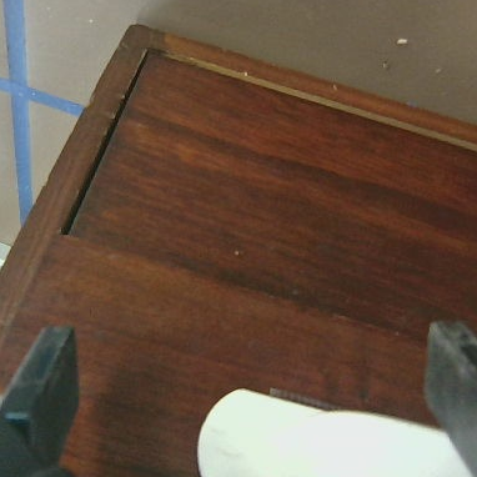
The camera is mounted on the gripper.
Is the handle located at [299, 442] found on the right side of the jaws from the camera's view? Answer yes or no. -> yes
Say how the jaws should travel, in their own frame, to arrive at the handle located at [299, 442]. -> 1.5 cm to the right; 3.9 cm down; 0.6 cm forward
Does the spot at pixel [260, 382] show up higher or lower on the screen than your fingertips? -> lower
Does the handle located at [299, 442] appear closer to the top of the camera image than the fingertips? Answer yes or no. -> no
